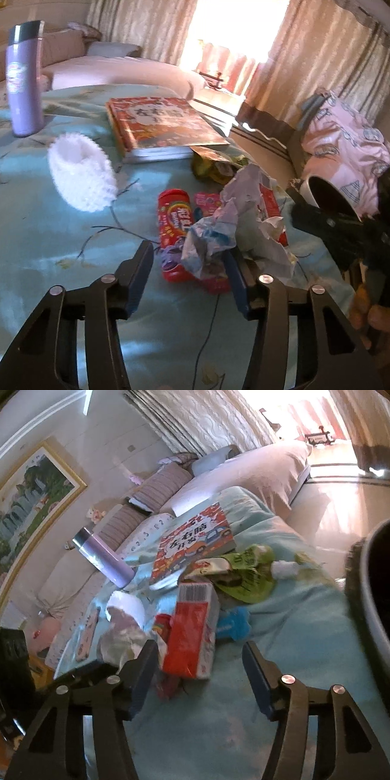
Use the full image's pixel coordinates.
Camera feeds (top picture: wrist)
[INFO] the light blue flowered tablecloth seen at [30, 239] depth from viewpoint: 0.12 m
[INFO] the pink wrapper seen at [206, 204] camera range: 0.19 m
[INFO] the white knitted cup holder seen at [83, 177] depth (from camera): 0.14 m
